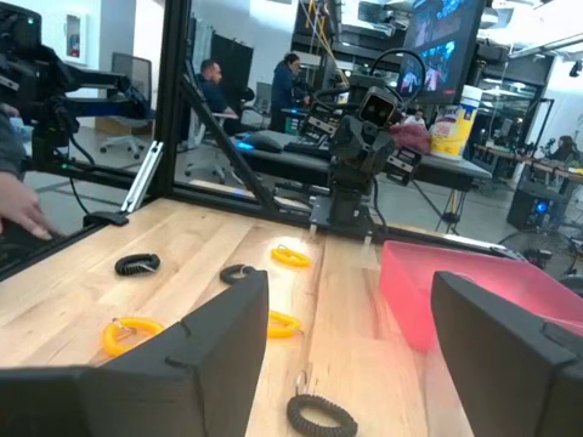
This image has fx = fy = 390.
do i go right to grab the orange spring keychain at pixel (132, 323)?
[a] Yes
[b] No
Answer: b
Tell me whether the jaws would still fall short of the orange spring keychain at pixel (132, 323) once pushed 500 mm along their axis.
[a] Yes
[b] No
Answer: b
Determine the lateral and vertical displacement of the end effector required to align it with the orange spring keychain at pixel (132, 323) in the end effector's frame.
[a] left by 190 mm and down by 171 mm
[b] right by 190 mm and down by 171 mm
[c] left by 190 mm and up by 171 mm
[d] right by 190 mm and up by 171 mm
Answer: a
